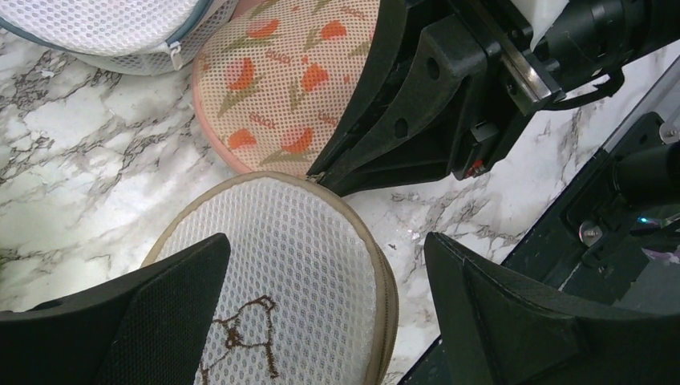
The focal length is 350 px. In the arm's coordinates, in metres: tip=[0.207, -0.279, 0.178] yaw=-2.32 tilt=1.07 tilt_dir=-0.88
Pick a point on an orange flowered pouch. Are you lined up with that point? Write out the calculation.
Orange flowered pouch: at (279, 63)
Where the gripper would land, going straight down: (318, 242)
Error right in the picture ≈ -0.017 m
Error up in the picture ≈ 0.146 m
Picture right, in the arm's axes = (cos(yaw), sin(yaw)) = (cos(-2.32), sin(-2.32)) = (-0.681, -0.732)
Picture up, in the arm's axes = (-sin(yaw), cos(yaw)) = (0.732, -0.681)
Move = error right * picture right + error up * picture up = -0.017 * (-0.681, -0.732) + 0.146 * (0.732, -0.681) = (0.118, -0.087) m
Target = tip + move = (0.207, -0.279) + (0.118, -0.087) = (0.325, -0.366) m
Length of the move = sqrt(0.118^2 + (-0.087)^2) = 0.147 m
Lined up (within 0.02 m)? 0.147 >= 0.02, so no
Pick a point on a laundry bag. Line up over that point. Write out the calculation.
Laundry bag: at (131, 36)
Where the gripper would land, going straight down: (318, 242)
Error right in the picture ≈ -0.109 m
Error up in the picture ≈ 0.126 m
Picture right, in the arm's axes = (cos(yaw), sin(yaw)) = (cos(-2.32), sin(-2.32)) = (-0.681, -0.732)
Picture up, in the arm's axes = (-sin(yaw), cos(yaw)) = (0.732, -0.681)
Move = error right * picture right + error up * picture up = -0.109 * (-0.681, -0.732) + 0.126 * (0.732, -0.681) = (0.166, -0.006) m
Target = tip + move = (0.207, -0.279) + (0.166, -0.006) = (0.373, -0.285) m
Length of the move = sqrt(0.166^2 + (-0.006)^2) = 0.166 m
Lined up before the move (within 0.02 m)? 0.166 >= 0.02, so no
